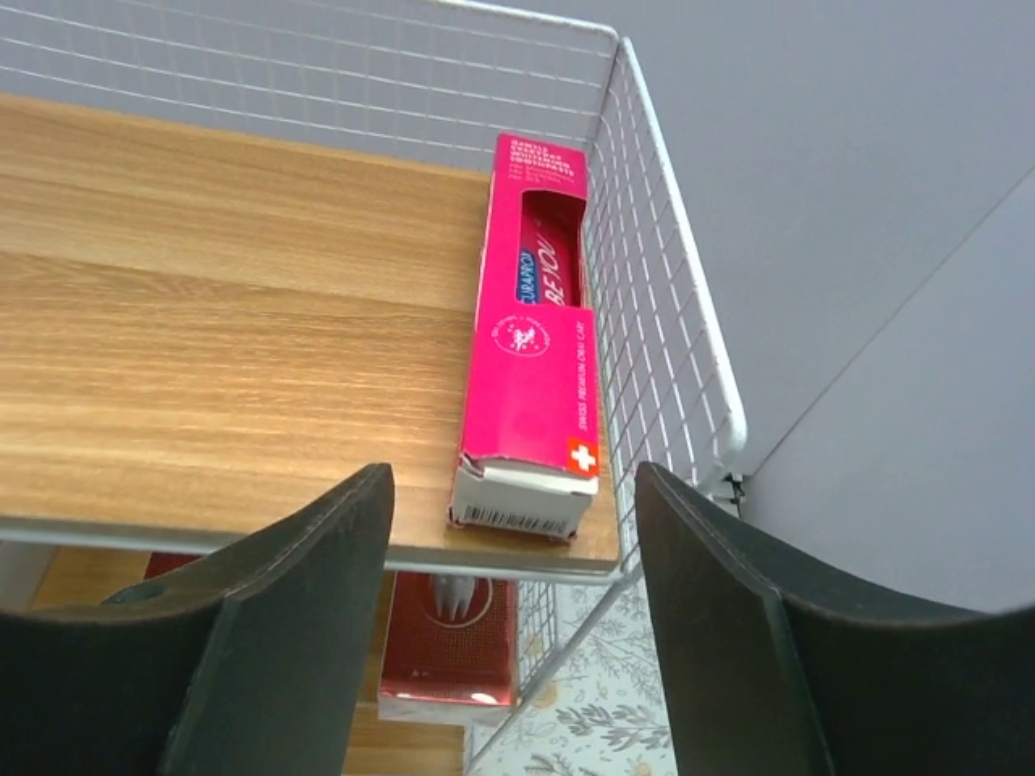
Width of the pink carton at 529,443 please.
35 mm
What depth does the camera see the pink carton at 529,443 at?
156 mm
